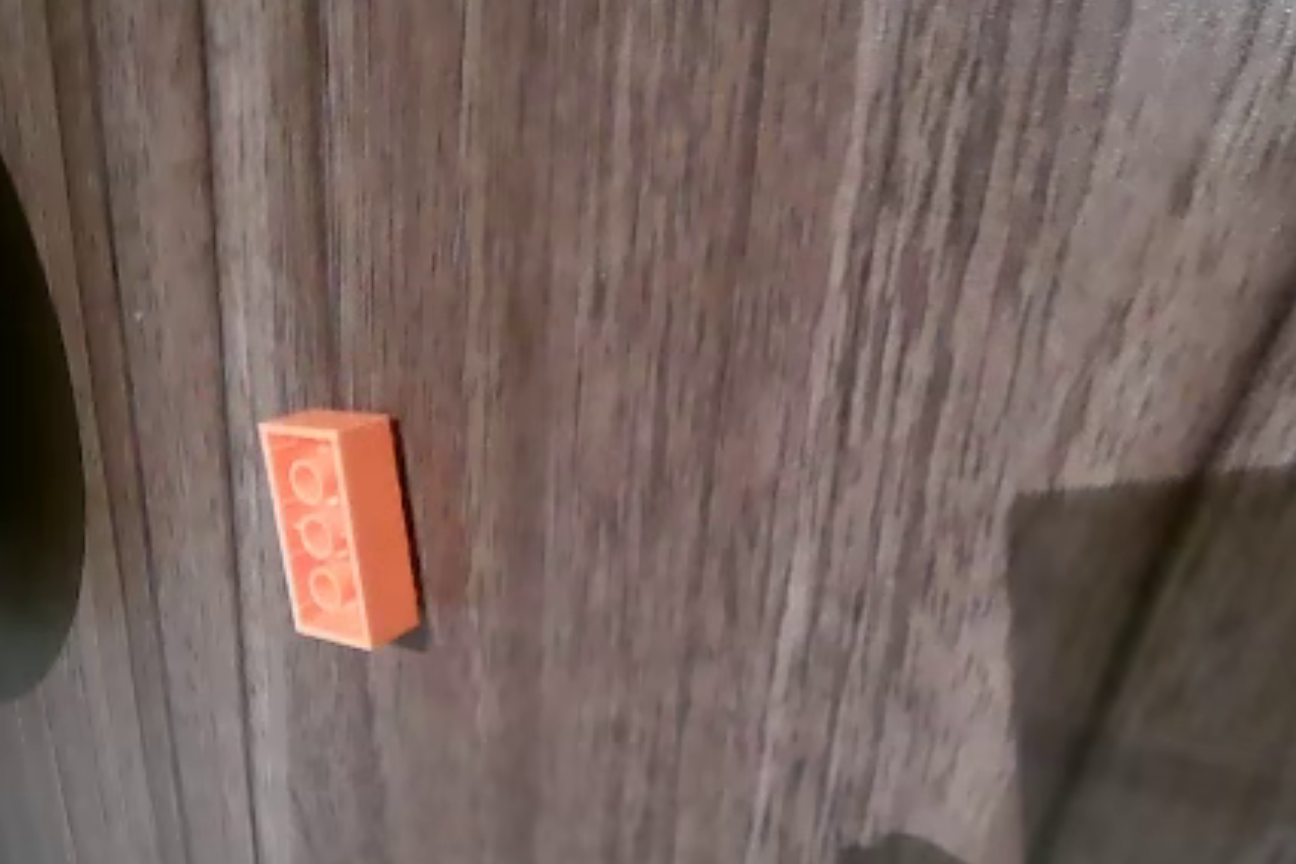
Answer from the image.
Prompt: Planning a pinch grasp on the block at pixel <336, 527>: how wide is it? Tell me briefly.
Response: Looks like 0.8 in.

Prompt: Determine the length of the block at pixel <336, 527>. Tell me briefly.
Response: Estimated 1.4 in.

